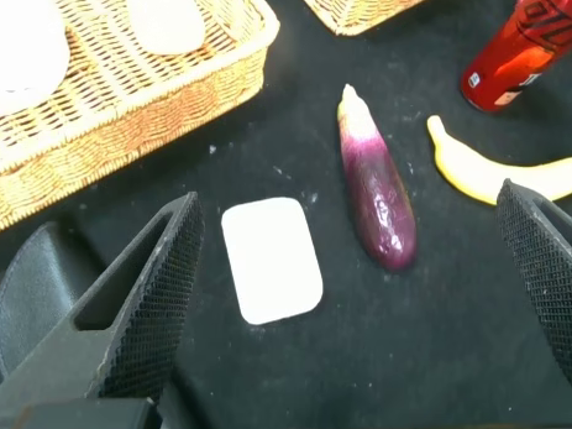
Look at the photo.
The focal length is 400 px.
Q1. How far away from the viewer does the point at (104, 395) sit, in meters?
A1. 0.067 m

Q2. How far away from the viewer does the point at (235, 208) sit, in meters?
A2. 0.294 m

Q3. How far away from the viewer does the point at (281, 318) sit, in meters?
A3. 0.290 m

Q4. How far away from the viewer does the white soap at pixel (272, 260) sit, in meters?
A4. 0.283 m

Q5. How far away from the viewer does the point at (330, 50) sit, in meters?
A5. 0.388 m

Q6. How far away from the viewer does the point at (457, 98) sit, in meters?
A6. 0.401 m

